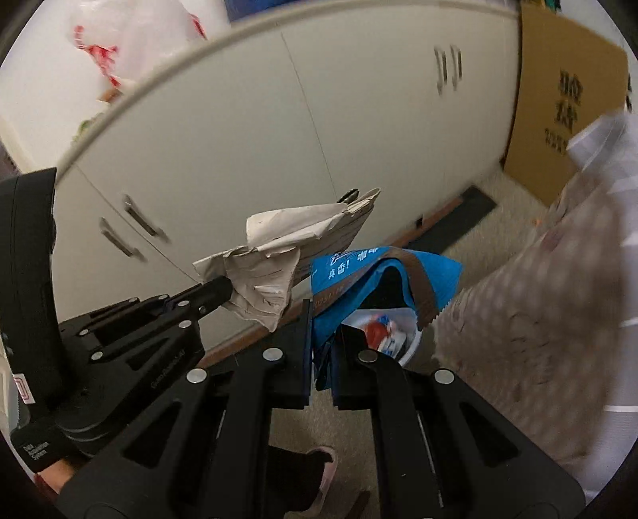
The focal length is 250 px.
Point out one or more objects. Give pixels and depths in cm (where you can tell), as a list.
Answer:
- slipper (327,471)
- blue wrapper (382,268): 8.0 cm

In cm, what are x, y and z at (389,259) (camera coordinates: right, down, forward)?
(2.3, 0.4, 7.9)

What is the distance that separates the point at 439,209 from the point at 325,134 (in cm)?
62.3

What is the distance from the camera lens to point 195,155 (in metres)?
0.336

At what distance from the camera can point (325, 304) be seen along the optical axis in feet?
0.333

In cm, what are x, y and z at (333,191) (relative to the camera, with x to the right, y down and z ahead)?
(3.1, -12.0, 54.1)

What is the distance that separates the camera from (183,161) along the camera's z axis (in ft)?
1.087

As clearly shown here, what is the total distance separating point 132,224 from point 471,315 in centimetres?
53.7

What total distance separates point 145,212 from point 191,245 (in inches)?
4.79

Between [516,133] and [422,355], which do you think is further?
[516,133]

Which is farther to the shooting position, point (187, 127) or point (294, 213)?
point (187, 127)

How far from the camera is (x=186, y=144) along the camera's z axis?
31.5cm

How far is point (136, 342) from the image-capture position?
82 millimetres

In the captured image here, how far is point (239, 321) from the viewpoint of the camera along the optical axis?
2.319 feet

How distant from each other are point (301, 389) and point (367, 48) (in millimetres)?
490

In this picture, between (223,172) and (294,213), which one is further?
(223,172)

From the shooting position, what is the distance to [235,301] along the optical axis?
15.3 centimetres

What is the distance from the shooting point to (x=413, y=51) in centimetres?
36.6
